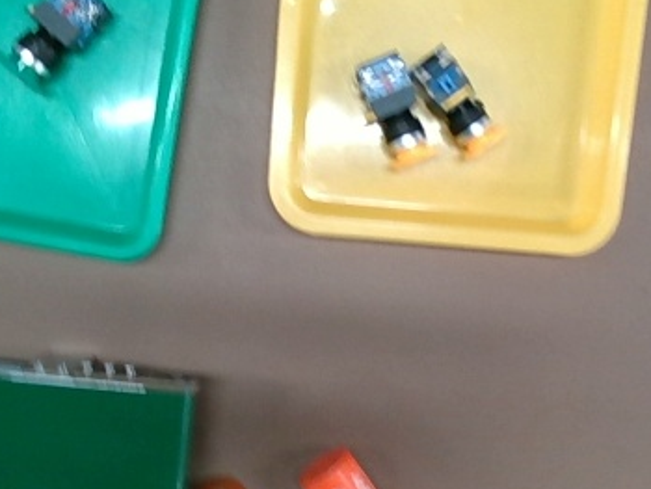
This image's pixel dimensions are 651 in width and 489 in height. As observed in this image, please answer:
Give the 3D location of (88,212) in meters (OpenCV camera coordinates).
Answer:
(-0.176, -0.023, 0.548)

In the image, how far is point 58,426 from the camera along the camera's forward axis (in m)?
0.487

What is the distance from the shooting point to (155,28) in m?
0.543

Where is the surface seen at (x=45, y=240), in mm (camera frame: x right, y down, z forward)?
(-199, -2, 525)

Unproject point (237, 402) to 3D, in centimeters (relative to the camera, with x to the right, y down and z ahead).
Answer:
(-6.9, 12.4, 56.1)

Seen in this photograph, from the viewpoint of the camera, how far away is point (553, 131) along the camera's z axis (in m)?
0.559

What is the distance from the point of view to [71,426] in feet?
1.598

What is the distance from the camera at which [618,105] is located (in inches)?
21.24

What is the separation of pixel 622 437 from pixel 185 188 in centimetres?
40.5

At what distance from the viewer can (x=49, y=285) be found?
55.0cm

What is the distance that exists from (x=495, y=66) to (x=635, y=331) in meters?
0.241

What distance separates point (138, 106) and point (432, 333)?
28.1 centimetres

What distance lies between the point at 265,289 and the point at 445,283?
14.1 centimetres

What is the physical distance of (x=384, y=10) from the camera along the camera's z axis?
0.548 m

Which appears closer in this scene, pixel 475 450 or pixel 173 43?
pixel 173 43

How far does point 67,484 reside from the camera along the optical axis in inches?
19.27

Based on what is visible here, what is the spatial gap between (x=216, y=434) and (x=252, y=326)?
9.0 centimetres

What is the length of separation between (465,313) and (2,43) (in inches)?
15.65

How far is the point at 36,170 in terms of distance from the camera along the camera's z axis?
21.46 inches
